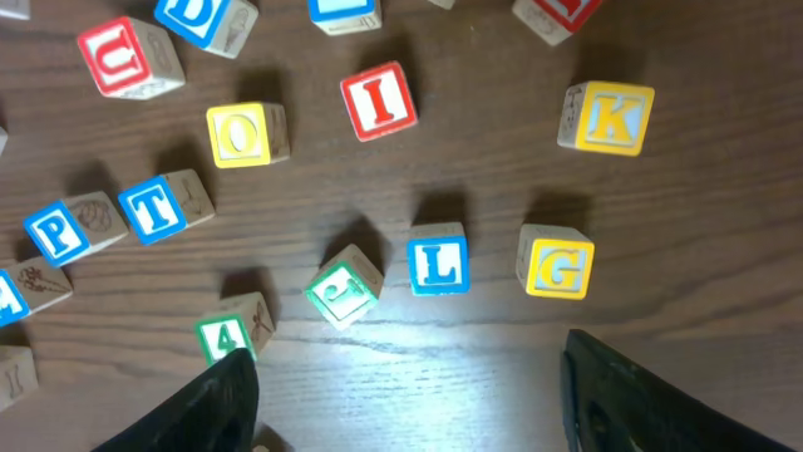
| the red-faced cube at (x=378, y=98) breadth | 31 mm |
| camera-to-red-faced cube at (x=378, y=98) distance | 191 mm |
